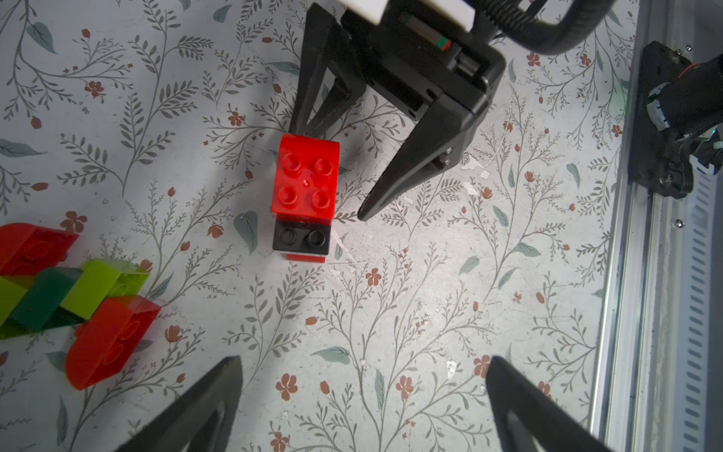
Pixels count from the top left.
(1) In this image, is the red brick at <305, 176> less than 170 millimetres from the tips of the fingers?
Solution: Yes.
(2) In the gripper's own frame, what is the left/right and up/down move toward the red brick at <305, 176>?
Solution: Left: 29 millimetres, up: 49 millimetres.
